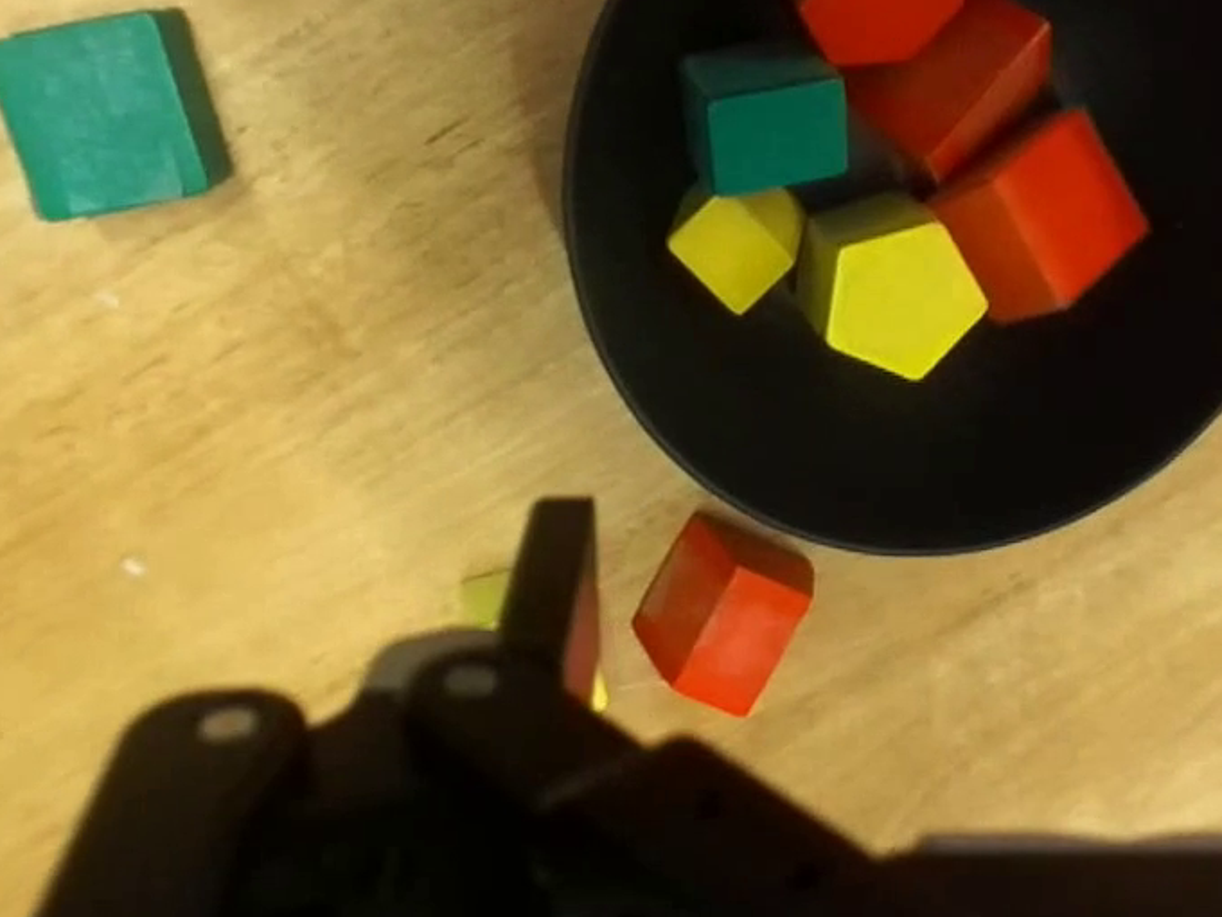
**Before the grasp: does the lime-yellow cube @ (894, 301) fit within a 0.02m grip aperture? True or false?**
false

